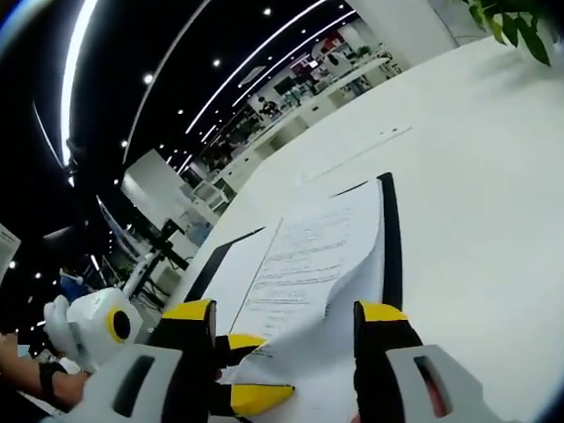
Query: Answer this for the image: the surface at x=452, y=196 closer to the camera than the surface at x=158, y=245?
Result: Yes.
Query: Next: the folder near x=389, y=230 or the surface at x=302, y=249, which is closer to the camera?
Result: folder near x=389, y=230
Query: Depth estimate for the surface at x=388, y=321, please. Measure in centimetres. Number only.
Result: 7.7
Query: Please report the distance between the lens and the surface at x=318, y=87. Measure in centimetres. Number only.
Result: 356.9
